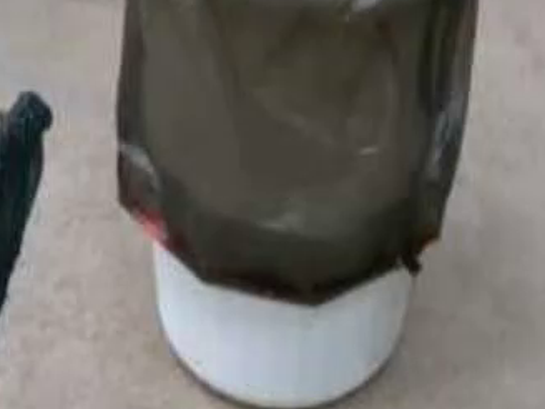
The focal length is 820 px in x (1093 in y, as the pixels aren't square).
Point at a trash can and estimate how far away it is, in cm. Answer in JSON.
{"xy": [293, 90], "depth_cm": 45.5}
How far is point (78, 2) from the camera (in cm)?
102.9
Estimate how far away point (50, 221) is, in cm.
69.2
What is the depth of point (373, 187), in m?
0.491
